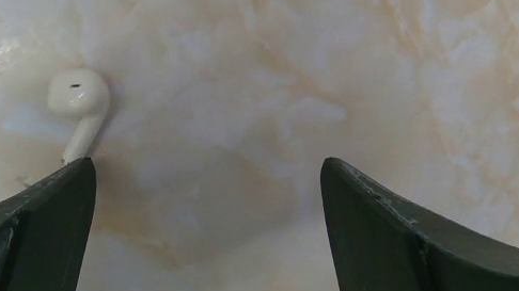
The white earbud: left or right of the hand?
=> Pretty sure it's left.
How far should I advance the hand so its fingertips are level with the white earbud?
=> That'd be 1.7 cm.
